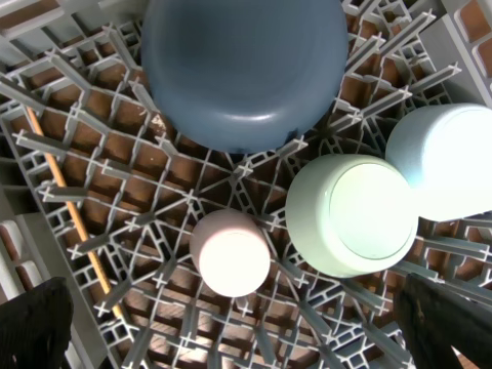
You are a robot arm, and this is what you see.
**Question:** the move, not forward, that aims the claw at the blue bowl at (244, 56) (mm)?
**Answer:** 12 millimeters right, 52 millimeters up.

**Question:** From where this photo was taken, how far away is the blue bowl (mm)?
**Answer:** Around 280 millimeters.

